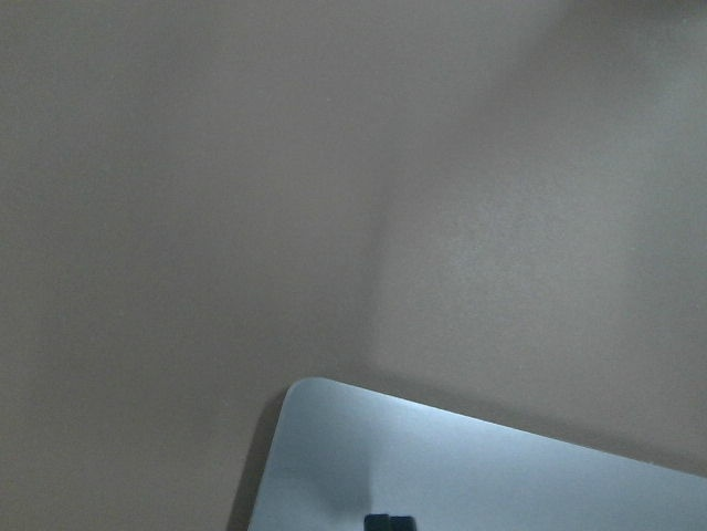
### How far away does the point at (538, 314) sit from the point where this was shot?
I'd say 9.1 inches.

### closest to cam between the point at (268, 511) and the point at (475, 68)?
The closer one is the point at (268, 511).

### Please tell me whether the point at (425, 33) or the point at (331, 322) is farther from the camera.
My answer is the point at (425, 33).

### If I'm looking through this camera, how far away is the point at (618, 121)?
Roughly 10.4 inches.

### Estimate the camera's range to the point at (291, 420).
Estimated at 7.6 inches.

